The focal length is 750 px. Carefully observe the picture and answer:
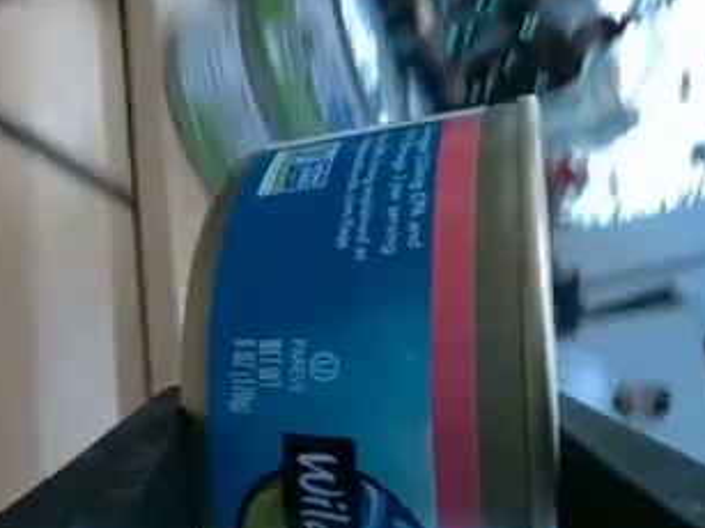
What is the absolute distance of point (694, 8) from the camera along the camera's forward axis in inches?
148.09

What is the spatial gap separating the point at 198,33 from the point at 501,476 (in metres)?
0.210

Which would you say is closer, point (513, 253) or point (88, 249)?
point (513, 253)

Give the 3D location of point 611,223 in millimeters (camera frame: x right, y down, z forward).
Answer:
(1309, -200, 3978)

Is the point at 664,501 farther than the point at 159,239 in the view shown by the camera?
No

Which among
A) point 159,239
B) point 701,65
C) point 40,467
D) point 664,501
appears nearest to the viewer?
point 664,501

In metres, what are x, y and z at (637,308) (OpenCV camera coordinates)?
(1.429, 0.232, 3.945)

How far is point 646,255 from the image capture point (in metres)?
3.953

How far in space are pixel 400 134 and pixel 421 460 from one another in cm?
4.1

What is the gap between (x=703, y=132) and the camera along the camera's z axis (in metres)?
3.866

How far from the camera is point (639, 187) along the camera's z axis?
3963 millimetres

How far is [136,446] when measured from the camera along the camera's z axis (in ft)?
0.259

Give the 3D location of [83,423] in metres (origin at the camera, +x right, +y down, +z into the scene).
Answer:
(-0.149, 0.089, 0.399)

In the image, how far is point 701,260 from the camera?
153.38 inches

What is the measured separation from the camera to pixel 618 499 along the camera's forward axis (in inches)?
2.97

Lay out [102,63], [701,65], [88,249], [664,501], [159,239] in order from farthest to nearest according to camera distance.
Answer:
[701,65], [102,63], [88,249], [159,239], [664,501]

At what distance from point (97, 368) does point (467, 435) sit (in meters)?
0.384

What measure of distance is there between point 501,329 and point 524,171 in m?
0.019

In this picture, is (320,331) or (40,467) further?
(40,467)

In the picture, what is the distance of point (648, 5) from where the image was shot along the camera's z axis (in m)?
3.794

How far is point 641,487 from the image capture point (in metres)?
0.072

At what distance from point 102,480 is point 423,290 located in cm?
3.9

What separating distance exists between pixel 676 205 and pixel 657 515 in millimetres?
4179
